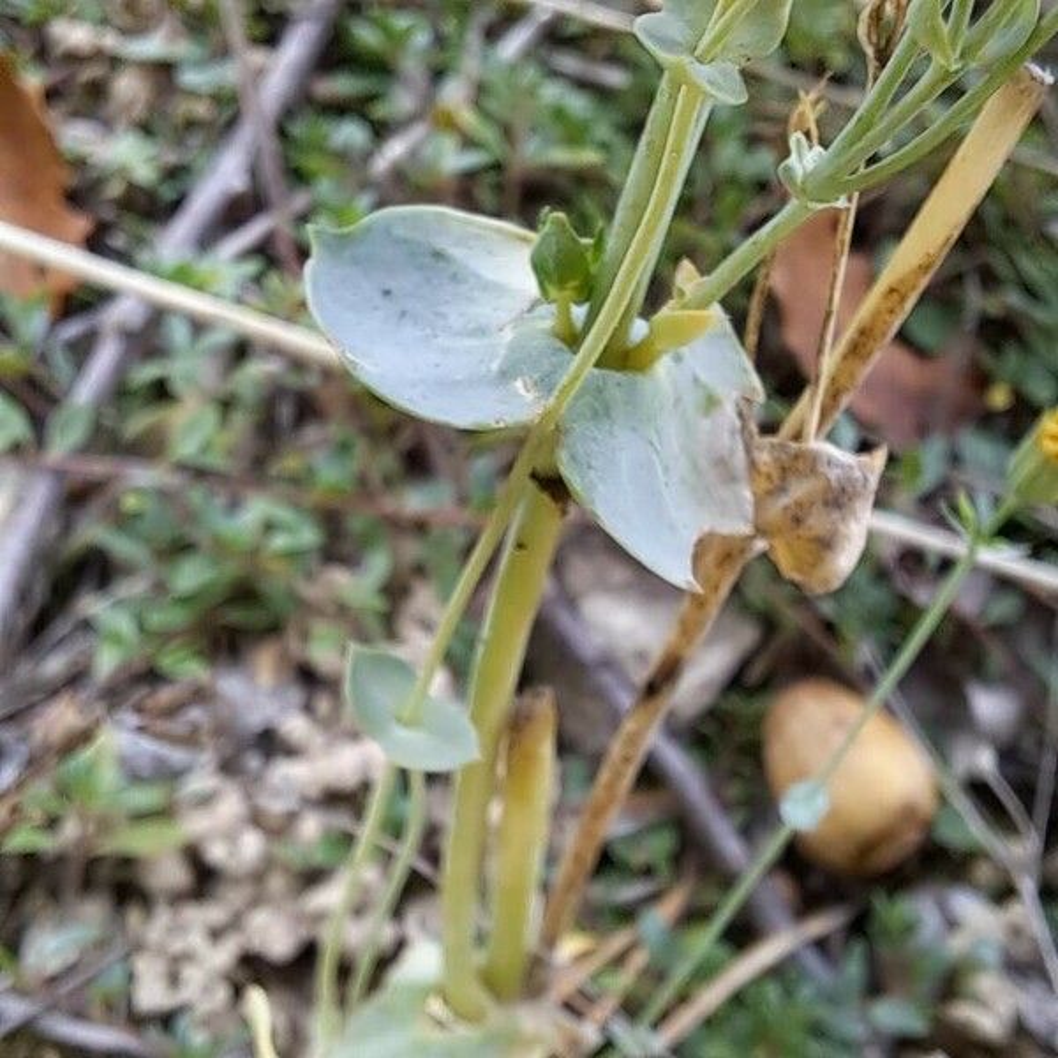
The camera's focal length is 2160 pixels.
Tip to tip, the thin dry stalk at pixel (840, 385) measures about ten centimetres.
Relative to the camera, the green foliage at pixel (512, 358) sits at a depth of twenty centimetres.
